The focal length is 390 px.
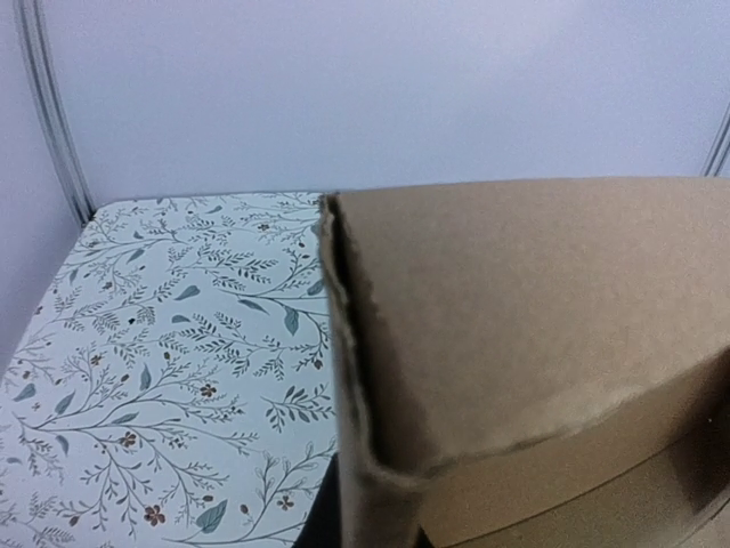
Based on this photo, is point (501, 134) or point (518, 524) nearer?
point (518, 524)

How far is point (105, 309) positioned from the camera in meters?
0.39

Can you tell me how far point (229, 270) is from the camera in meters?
0.45

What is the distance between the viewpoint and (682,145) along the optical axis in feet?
1.80

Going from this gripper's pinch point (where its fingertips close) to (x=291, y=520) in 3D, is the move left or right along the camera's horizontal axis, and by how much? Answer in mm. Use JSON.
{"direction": "left", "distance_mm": 54}

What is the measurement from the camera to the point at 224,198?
56.3cm

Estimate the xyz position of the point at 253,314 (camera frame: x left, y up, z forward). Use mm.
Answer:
(115, -49, 402)

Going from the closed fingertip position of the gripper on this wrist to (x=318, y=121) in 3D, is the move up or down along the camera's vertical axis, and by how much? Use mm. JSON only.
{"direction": "up", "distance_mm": 256}

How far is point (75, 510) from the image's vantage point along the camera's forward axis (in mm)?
223

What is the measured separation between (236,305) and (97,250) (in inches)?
9.89

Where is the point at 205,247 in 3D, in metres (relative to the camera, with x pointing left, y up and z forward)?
(0.202, 0.028, 0.479)

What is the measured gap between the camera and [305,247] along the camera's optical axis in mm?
486

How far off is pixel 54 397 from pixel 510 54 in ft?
2.27

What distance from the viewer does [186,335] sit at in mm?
375

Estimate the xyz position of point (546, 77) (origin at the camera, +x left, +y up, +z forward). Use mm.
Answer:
(-270, 278, 477)

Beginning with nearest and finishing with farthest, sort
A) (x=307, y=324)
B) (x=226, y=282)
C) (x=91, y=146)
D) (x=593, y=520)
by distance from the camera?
(x=593, y=520) < (x=307, y=324) < (x=226, y=282) < (x=91, y=146)

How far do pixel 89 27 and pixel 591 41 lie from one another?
2.328 ft

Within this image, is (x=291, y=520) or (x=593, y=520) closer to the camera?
(x=593, y=520)

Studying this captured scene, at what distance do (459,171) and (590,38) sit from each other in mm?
299

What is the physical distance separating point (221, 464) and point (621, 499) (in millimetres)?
292

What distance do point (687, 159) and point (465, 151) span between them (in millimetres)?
495

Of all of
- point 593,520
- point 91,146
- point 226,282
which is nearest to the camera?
point 593,520

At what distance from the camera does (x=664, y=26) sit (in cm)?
40.3

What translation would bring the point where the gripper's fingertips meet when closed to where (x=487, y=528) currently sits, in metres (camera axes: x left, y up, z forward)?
(-0.062, -0.076, 0.064)

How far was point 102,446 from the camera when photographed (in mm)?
273

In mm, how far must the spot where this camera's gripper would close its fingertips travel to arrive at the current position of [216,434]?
258

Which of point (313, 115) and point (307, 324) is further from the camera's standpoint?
point (313, 115)
